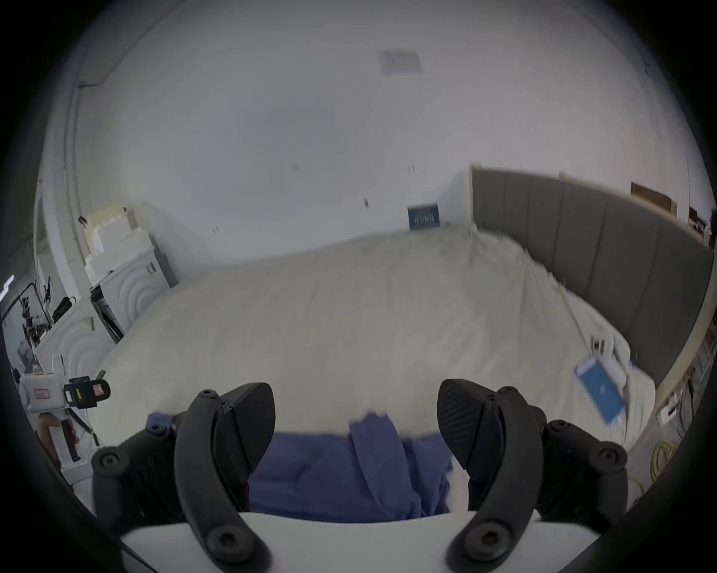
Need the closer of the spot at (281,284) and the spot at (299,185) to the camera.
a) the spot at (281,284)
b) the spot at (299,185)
a
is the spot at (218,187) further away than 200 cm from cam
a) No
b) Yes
a
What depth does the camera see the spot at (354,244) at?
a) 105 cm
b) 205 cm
a
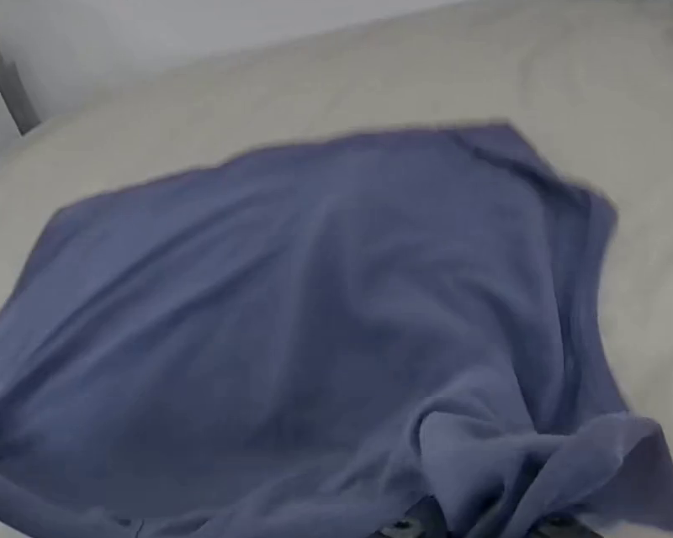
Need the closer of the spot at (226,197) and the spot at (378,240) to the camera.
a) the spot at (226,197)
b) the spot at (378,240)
b
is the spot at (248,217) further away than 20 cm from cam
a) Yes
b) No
a
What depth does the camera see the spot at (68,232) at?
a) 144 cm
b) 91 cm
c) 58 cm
c
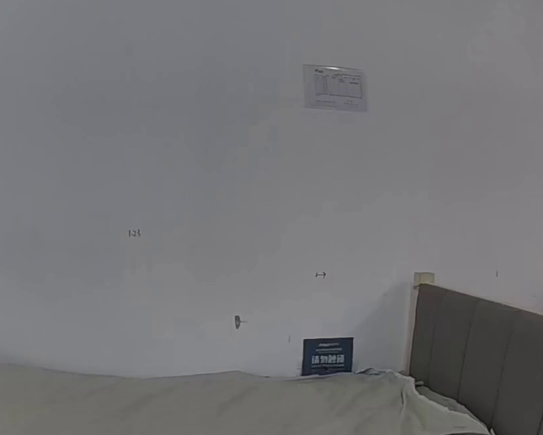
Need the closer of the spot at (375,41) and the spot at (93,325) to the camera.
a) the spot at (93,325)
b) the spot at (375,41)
a
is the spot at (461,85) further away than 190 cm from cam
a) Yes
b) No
b
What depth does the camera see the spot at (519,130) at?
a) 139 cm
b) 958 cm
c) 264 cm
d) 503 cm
a
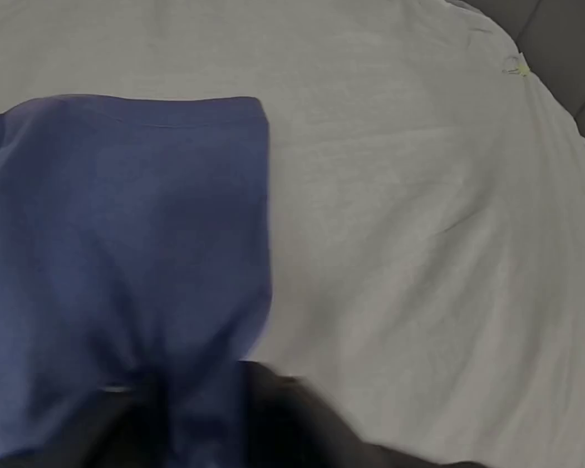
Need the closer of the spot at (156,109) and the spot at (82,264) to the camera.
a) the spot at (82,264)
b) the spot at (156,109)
a
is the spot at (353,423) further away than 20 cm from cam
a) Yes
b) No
b
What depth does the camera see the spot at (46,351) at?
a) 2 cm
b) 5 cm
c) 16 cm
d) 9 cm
d
